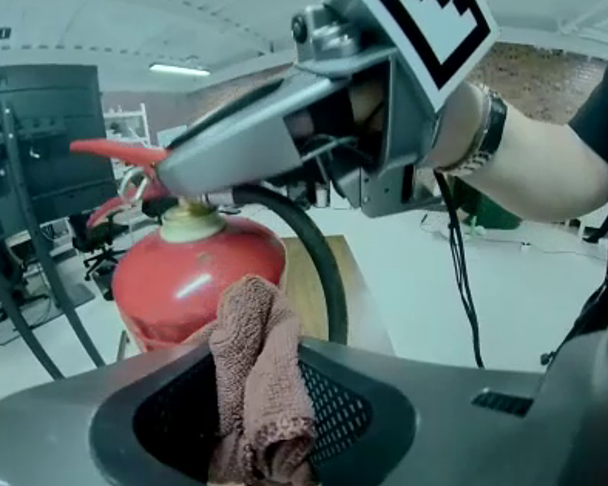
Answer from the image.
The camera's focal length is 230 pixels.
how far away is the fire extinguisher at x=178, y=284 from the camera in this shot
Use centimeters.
11.0 centimeters
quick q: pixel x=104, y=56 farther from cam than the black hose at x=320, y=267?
yes
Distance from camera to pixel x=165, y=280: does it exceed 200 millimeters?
no
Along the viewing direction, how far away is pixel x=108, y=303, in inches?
60.5 inches
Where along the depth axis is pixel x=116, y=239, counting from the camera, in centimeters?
255.1 centimeters
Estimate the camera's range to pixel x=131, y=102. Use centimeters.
303.0 centimeters
